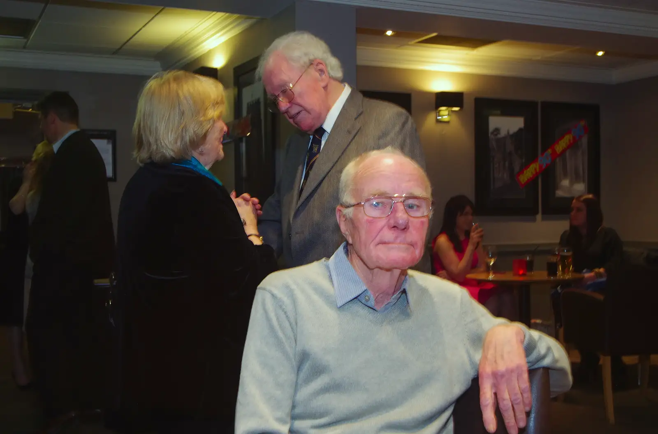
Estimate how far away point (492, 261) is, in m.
5.246
